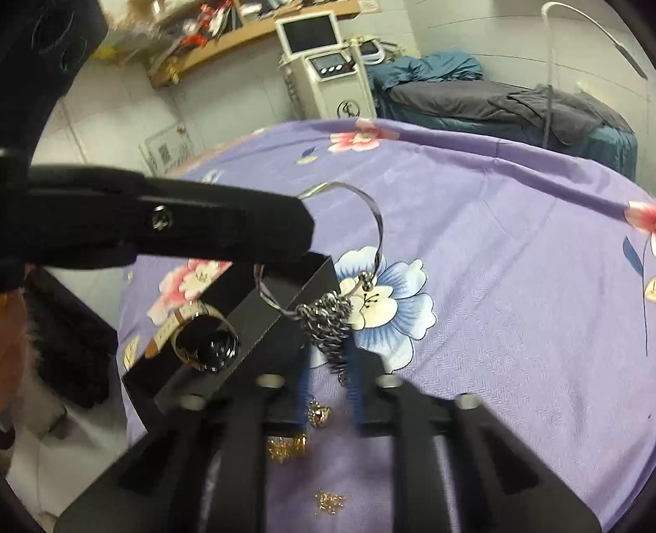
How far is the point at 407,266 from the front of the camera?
0.754ft

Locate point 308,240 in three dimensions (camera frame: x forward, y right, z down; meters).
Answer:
(0.070, -0.005, -0.007)

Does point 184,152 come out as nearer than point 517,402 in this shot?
No

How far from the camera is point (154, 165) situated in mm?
1084

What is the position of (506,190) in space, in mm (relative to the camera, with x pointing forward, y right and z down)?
(263, 231, -98)

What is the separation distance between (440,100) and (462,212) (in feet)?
3.363

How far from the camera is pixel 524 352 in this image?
13.0 cm

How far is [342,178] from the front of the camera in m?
0.400

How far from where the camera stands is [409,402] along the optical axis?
0.226ft

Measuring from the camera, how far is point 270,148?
0.659 meters

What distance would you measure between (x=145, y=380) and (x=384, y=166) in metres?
0.436

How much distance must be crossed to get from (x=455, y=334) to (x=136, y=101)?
1.764 metres

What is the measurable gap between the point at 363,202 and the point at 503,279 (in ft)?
0.689

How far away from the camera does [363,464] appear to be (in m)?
0.116

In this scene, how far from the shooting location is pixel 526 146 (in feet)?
0.887

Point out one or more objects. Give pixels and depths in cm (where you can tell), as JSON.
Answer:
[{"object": "bunched silver chain", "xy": [330, 325]}, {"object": "silver bangle", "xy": [369, 229]}, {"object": "open black box", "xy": [261, 321], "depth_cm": 22.8}, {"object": "watch", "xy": [203, 342], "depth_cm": 20.4}]

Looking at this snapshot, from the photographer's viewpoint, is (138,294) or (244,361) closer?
(244,361)

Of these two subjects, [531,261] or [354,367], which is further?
[531,261]
